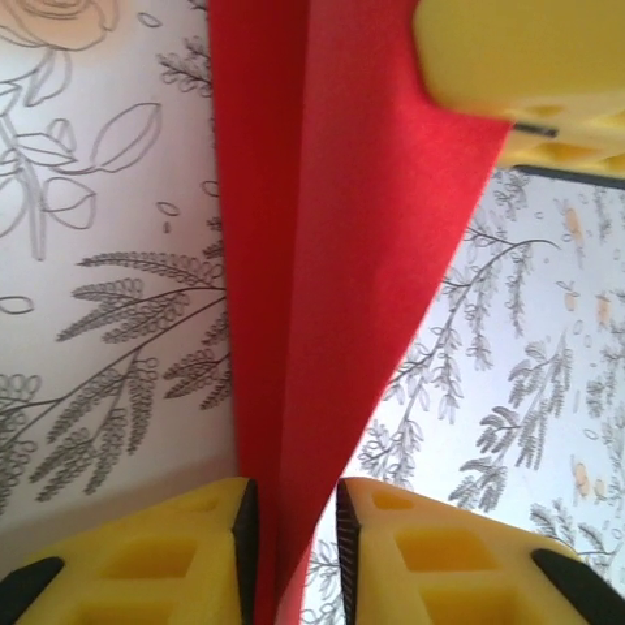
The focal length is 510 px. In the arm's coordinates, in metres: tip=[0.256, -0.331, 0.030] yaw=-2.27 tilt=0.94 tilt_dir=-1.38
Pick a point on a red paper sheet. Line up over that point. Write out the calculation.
Red paper sheet: at (352, 182)
Spot straight below the gripper: (298, 498)
Offset right in the image ≈ -0.016 m, after correcting for the viewing angle (in raw pixels, the point is right of the landing spot)
Offset up in the image ≈ 0.047 m
Image right, in the arm's axes = (cos(yaw), sin(yaw)) = (cos(-2.27), sin(-2.27)) = (-0.644, -0.765)
Image up, in the arm's axes = (-sin(yaw), cos(yaw)) = (0.765, -0.644)
Move = offset right · image right + offset up · image up = -0.016 · (-0.644, -0.765) + 0.047 · (0.765, -0.644) = (0.046, -0.018) m
New position = tip + move = (0.256, -0.331) + (0.046, -0.018) = (0.302, -0.349) m
Distance to move = √(0.046² + (-0.018)²) = 0.049 m
Lined up already (within 0.02 m)? 0.049 ≥ 0.02, so no
